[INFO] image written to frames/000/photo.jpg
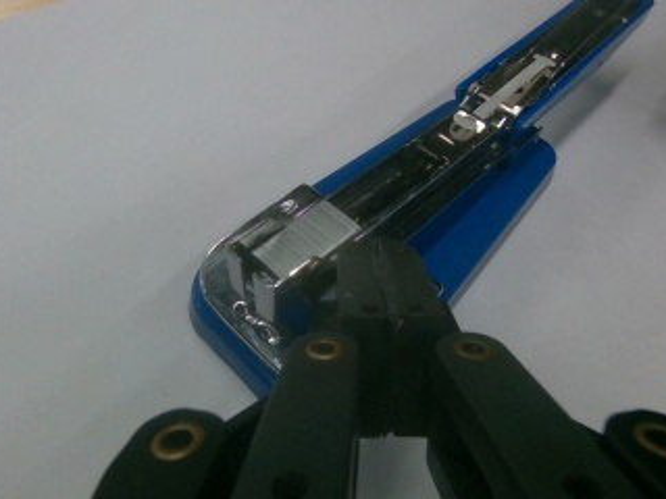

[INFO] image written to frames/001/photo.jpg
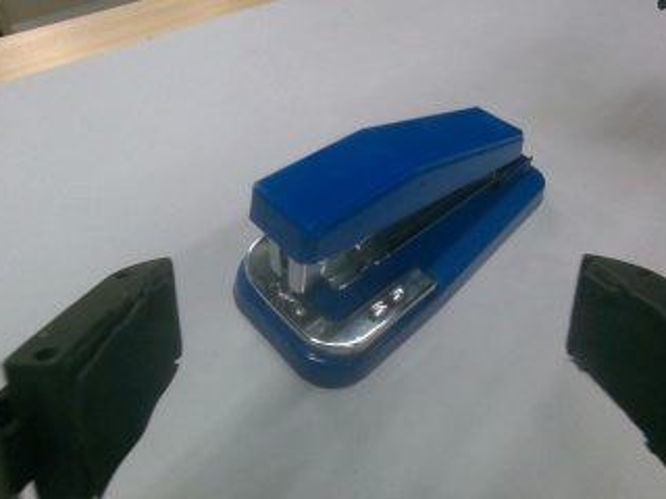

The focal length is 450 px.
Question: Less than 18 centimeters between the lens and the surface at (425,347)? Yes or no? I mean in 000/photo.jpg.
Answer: Yes

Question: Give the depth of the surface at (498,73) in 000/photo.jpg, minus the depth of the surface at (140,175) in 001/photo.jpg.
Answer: -4.3 centimeters

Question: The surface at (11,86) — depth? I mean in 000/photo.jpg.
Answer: 18.0 centimeters

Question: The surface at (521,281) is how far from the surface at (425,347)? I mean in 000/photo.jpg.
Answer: 8.0 centimeters

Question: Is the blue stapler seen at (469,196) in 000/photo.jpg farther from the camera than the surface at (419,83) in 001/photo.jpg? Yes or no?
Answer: No

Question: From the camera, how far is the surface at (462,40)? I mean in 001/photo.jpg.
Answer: 28.6 centimeters

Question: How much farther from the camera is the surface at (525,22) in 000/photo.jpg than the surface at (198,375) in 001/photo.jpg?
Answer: 10.1 centimeters

